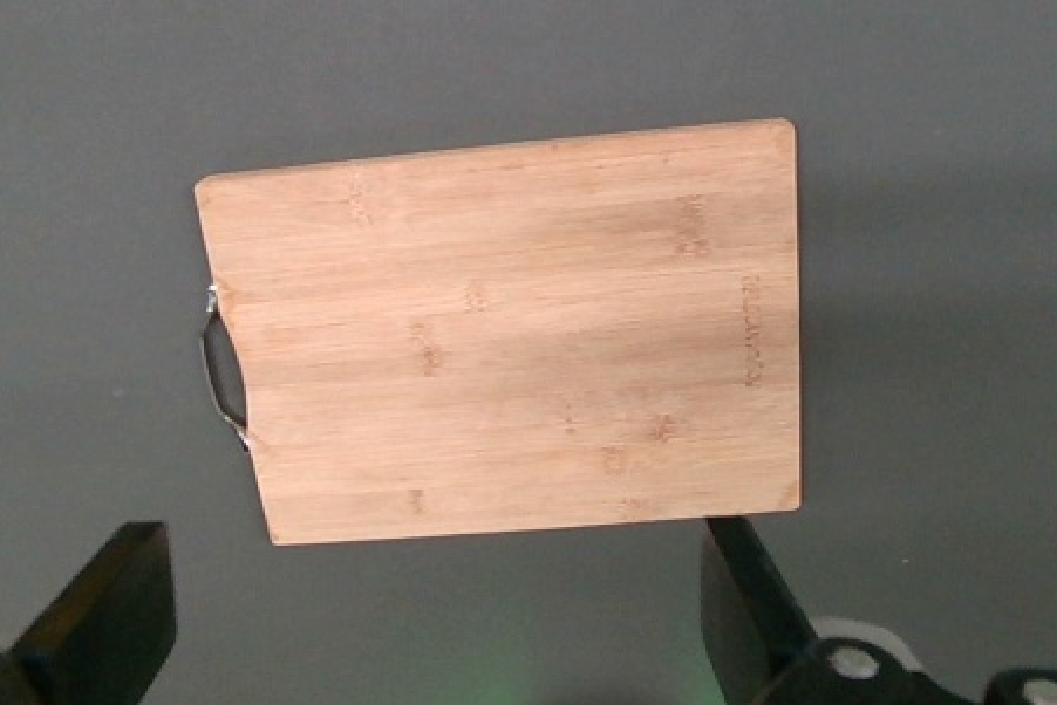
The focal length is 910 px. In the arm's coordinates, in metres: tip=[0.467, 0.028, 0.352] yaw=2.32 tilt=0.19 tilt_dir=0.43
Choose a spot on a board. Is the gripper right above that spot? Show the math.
Board: pixel (502, 331)
Spot straight below the gripper: (513, 181)
Error right in the picture ~ -0.008 m
Error up in the picture ~ -0.088 m
Picture right, in the arm's axes = (cos(yaw), sin(yaw)) = (cos(2.32), sin(2.32)) = (-0.681, 0.732)
Picture up, in the arm's axes = (-sin(yaw), cos(yaw)) = (-0.732, -0.681)
Move = error right * picture right + error up * picture up = -0.008 * (-0.681, 0.732) + (-0.088) * (-0.732, -0.681) = (0.070, 0.054) m
Goal = tip + move = (0.467, 0.028) + (0.070, 0.054) = (0.537, 0.082) m
Distance to move = sqrt(0.070**2 + 0.054**2) = 0.088 m
Lined up (within 0.02 m)? 0.088 >= 0.02, so no
